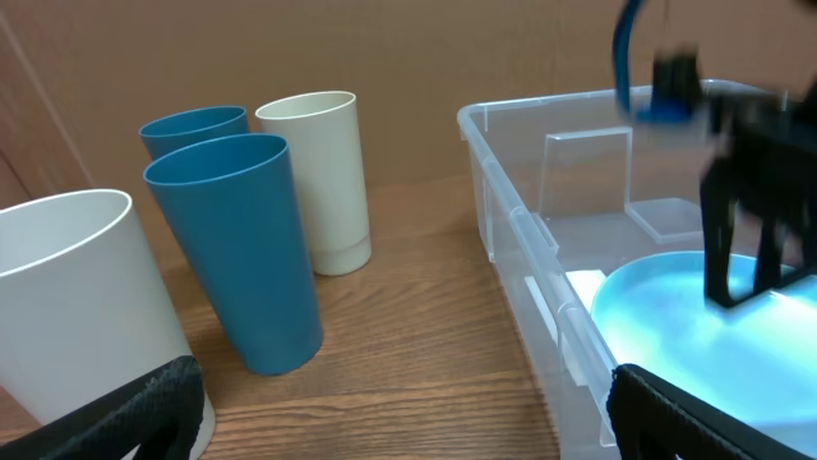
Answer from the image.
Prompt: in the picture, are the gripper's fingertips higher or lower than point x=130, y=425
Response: higher

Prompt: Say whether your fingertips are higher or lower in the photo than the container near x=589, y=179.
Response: lower

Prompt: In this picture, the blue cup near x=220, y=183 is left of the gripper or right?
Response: left

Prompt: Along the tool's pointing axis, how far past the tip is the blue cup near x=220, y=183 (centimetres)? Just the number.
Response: 14.8

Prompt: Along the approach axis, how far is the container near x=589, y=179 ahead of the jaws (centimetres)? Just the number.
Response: 36.7

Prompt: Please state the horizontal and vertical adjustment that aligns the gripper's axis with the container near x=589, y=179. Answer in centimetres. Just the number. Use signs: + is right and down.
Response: [19.8, 7.8]

